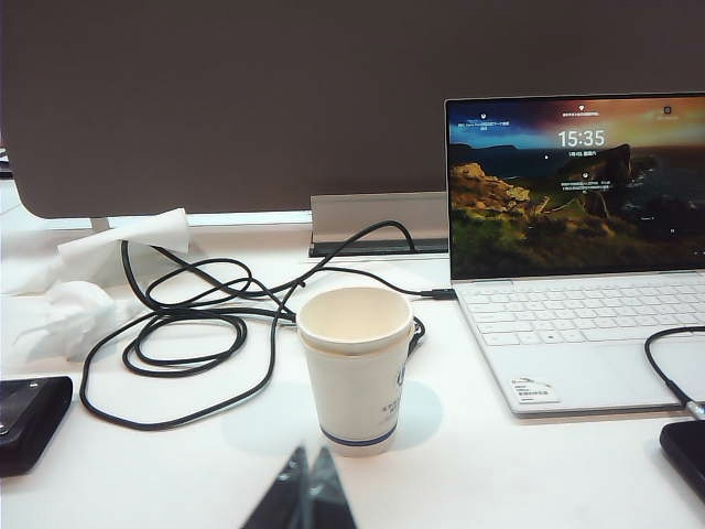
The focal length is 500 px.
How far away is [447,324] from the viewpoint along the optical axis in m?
0.477

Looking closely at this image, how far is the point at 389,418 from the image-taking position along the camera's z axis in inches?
12.65

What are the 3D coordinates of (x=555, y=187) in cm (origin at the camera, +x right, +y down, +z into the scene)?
(21.1, -8.5, 54.5)

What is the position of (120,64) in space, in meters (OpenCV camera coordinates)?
(-0.312, -0.260, 0.650)

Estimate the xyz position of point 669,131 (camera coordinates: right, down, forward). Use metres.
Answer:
(0.334, -0.146, 0.547)

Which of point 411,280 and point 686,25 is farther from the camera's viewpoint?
point 686,25

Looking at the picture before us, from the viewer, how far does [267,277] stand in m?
0.586

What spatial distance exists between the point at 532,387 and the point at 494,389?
0.093 ft

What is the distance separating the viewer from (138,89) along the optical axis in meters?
0.663

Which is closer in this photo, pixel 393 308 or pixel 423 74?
pixel 393 308

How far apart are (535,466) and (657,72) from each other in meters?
0.597

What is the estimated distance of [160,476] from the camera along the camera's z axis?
317mm

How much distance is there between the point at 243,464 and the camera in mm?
325

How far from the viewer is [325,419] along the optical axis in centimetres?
32.3

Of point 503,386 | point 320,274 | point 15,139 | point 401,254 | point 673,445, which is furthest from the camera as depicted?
point 15,139

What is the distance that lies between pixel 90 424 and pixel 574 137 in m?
0.528

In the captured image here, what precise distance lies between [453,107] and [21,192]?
0.616 metres

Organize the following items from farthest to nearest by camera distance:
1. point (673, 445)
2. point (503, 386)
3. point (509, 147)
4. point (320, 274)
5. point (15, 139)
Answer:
point (15, 139), point (320, 274), point (509, 147), point (503, 386), point (673, 445)

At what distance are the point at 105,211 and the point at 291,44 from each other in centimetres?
36.1

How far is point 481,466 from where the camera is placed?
1.046 ft

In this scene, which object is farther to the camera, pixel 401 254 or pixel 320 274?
pixel 401 254

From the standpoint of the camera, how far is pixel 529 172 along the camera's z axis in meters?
0.544

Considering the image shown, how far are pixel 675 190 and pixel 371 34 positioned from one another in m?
0.404
